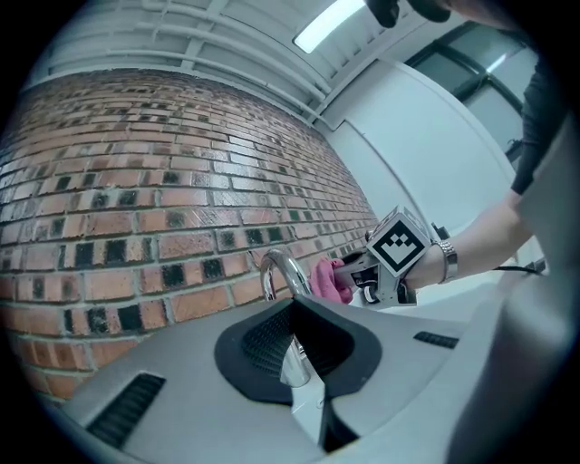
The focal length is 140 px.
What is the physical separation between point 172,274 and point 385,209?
1585mm

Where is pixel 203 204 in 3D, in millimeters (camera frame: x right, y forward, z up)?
(-220, 303, 65)

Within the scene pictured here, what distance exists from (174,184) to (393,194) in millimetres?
1590

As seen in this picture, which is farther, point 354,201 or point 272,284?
point 354,201

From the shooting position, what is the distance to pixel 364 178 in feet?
4.489

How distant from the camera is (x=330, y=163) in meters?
1.129

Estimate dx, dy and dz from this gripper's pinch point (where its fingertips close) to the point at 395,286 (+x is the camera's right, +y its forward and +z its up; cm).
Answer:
(15.1, 6.2, -3.4)

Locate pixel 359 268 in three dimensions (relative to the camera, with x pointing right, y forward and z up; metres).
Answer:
(0.105, 0.196, -0.060)

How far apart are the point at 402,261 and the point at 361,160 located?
5.343ft

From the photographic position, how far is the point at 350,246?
65.9 centimetres

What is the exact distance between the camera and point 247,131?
1.874ft

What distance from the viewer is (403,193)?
107.5cm

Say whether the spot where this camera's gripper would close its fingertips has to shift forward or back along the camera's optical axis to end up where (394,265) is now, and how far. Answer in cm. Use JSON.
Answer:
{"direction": "forward", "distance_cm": 4.6}

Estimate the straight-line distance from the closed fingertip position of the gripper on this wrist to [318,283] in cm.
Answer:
12.3

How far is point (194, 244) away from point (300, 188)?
0.482 m

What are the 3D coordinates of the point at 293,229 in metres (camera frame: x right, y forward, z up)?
(0.005, 0.460, 0.002)

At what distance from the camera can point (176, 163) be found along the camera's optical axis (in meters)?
0.291

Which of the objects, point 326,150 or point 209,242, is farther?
point 326,150

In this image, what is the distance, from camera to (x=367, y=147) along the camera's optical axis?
4.277ft

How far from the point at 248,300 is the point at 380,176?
1580 millimetres

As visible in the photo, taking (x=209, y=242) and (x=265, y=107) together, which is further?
(x=265, y=107)

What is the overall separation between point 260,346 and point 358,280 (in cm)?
19.3

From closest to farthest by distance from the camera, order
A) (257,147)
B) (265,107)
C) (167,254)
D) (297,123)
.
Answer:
(167,254)
(257,147)
(265,107)
(297,123)

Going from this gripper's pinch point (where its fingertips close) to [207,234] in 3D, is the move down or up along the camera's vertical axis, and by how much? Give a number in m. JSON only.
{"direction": "up", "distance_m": 0.044}

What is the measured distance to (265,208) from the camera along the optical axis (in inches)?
16.66

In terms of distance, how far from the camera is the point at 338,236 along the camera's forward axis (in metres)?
0.626

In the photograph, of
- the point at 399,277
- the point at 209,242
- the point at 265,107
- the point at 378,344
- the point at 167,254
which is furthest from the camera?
the point at 265,107
